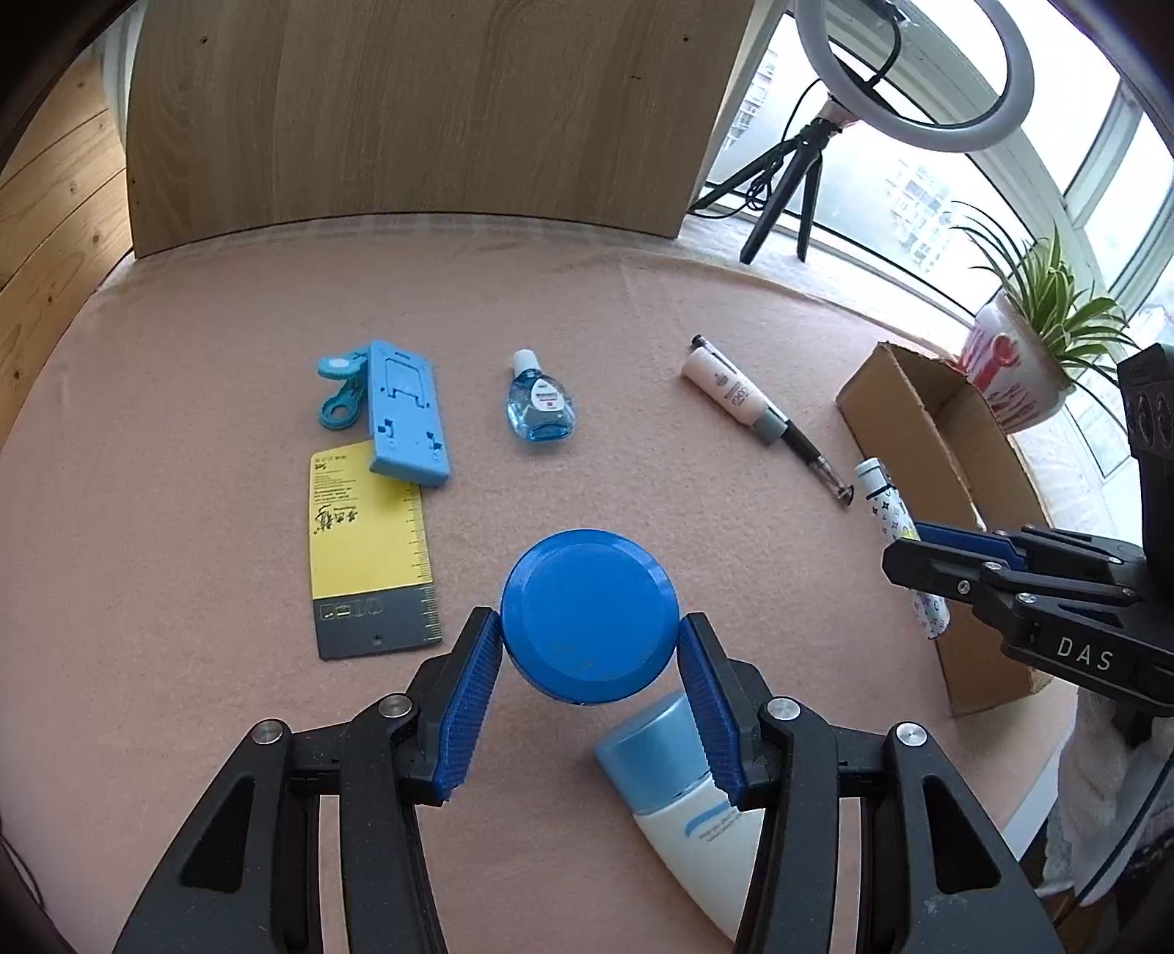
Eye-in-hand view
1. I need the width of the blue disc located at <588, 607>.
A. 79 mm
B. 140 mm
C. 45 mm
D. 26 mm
C. 45 mm
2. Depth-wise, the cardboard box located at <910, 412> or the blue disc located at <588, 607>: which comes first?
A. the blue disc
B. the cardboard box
A. the blue disc
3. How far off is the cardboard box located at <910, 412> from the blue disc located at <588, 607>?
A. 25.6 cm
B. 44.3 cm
A. 25.6 cm
